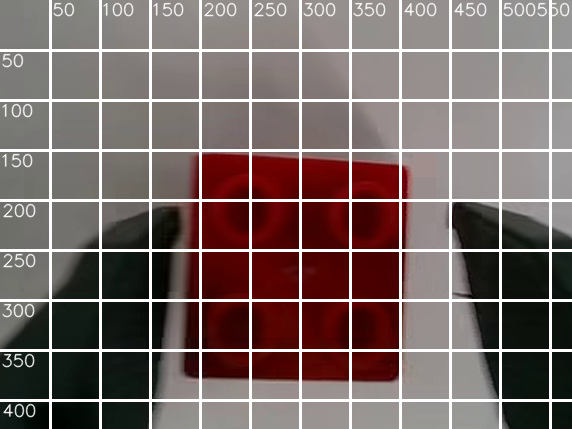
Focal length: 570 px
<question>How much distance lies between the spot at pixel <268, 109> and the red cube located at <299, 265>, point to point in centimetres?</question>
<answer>about 4.4 cm</answer>
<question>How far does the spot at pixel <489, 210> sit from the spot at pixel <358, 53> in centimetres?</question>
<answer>about 4.8 cm</answer>
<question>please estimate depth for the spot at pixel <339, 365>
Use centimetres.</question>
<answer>about 9.1 cm</answer>
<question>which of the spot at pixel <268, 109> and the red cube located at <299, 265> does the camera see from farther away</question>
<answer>the spot at pixel <268, 109></answer>
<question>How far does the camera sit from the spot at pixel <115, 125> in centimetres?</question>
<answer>about 11.8 cm</answer>
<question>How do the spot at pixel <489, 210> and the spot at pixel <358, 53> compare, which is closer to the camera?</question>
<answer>the spot at pixel <489, 210></answer>
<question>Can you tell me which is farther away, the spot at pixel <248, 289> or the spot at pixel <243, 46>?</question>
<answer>the spot at pixel <243, 46></answer>
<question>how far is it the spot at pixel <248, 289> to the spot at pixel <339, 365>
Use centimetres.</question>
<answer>about 1.9 cm</answer>
